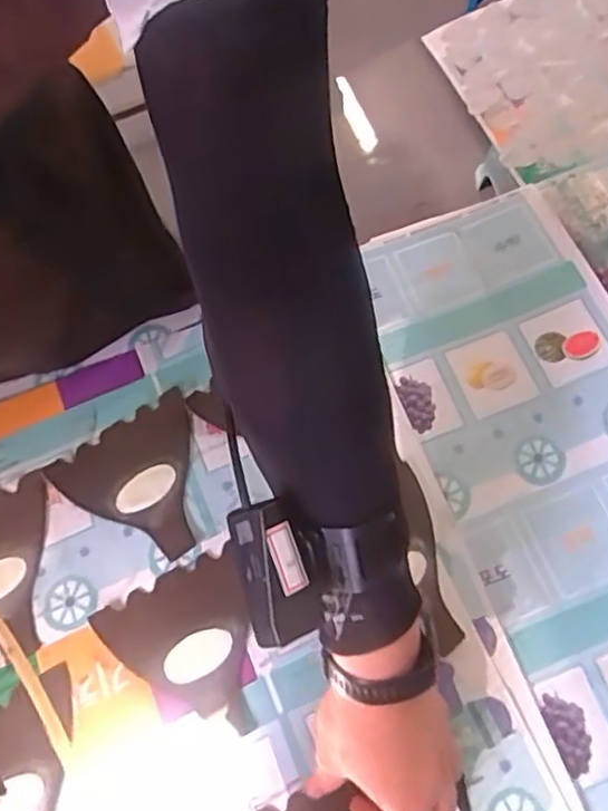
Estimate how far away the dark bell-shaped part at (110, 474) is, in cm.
56.1
